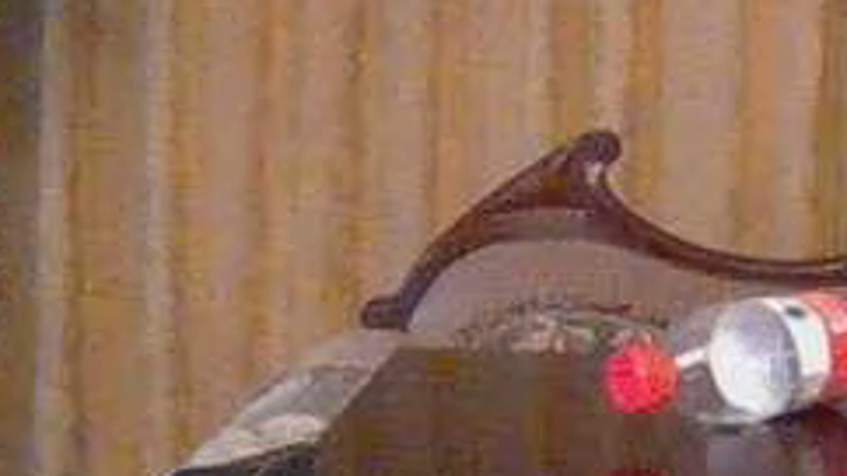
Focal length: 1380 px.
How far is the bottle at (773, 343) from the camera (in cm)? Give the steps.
Actual size ~ 5.9 cm
Edge pixels: (764, 297), (786, 410)
Size in pixels = sqrt((786 - 764)**2 + (410 - 297)**2) = 115 px
Distance from the camera = focal length * actual size / size in pixels = 1380 * 5.9 / 115 = 70.8 cm
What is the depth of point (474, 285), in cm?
200.2
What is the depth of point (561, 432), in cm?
68.5
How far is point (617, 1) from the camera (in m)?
2.53
